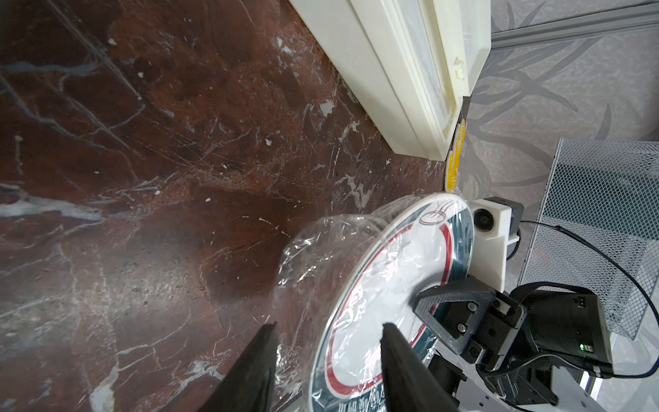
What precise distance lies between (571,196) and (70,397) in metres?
0.768

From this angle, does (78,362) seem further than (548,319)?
No

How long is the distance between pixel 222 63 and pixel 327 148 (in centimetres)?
12.3

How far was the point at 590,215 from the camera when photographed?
48.3 centimetres

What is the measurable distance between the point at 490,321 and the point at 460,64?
0.261 metres

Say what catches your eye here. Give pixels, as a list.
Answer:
- plastic wrap [313,256]

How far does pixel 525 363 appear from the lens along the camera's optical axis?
0.249 metres

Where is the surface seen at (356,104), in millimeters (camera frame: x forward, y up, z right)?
(270, 110, 33)

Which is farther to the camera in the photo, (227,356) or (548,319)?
(548,319)

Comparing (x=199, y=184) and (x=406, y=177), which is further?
(x=406, y=177)

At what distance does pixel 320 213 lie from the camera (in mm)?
264

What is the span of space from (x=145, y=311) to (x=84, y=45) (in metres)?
0.144

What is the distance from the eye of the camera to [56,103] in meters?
0.107

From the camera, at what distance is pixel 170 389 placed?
176 mm

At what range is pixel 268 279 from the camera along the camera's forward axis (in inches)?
8.91

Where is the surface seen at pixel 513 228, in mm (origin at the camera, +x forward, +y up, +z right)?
(225, -22, 181)

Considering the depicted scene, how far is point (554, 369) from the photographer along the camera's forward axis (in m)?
0.279

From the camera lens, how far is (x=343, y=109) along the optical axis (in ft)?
0.842
